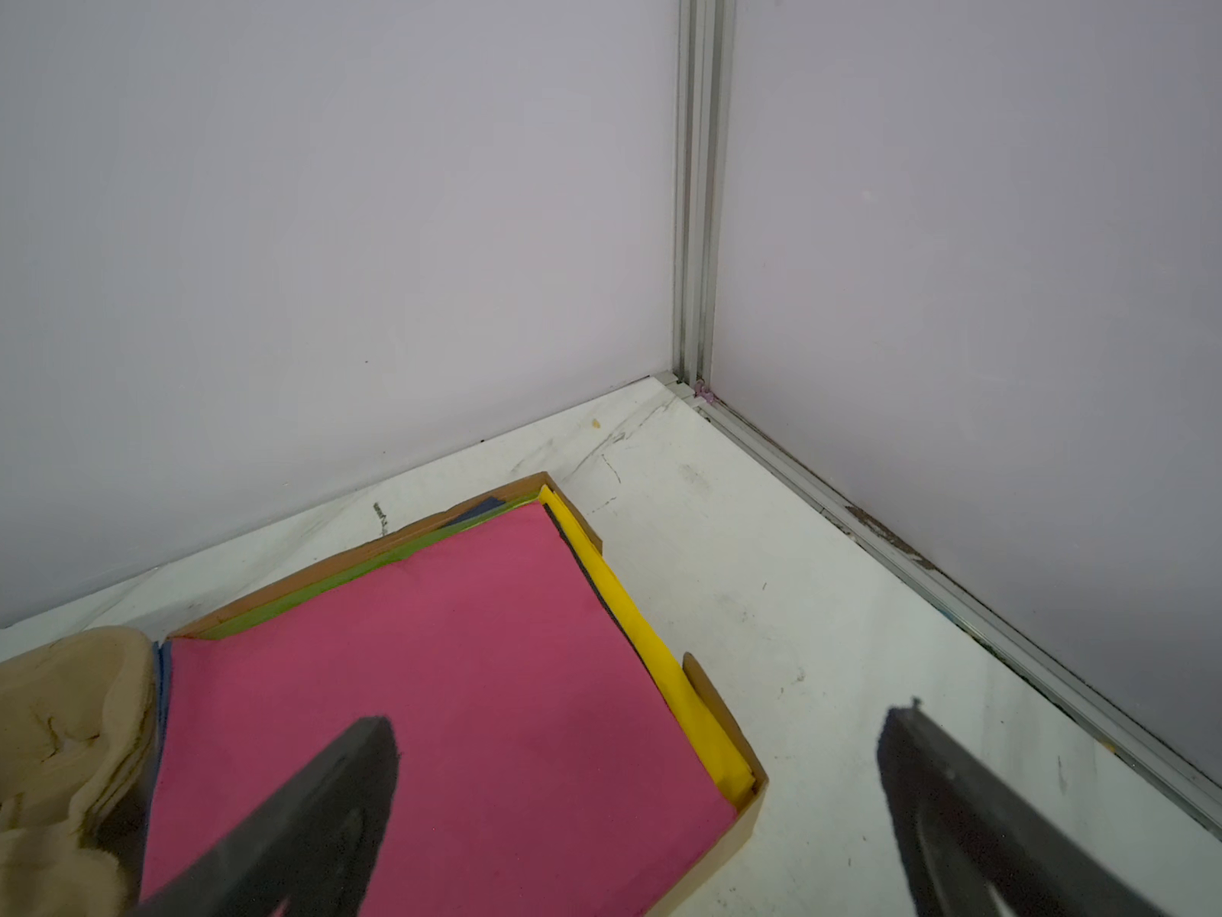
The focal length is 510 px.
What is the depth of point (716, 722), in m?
0.226
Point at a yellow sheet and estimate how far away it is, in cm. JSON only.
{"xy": [724, 762], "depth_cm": 21.5}
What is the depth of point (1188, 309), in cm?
23.1
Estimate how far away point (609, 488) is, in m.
0.405
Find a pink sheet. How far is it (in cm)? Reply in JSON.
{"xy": [556, 810], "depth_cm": 19.9}
